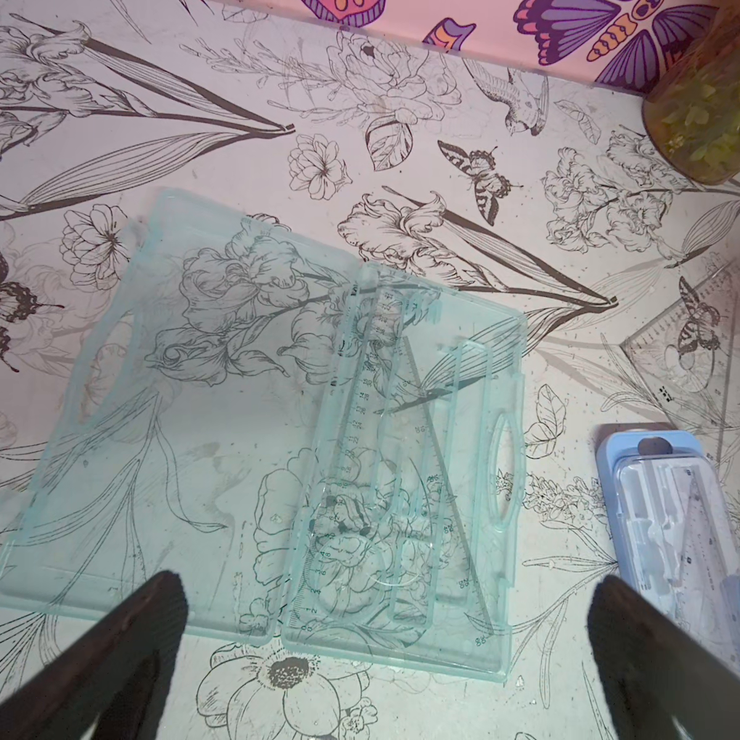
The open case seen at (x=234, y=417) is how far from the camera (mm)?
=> Looks like 278 millimetres.
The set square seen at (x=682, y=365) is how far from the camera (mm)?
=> Looks like 405 millimetres.
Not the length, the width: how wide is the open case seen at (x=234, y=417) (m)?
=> That'd be about 0.317 metres.
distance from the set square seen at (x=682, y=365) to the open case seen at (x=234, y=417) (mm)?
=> 411 millimetres
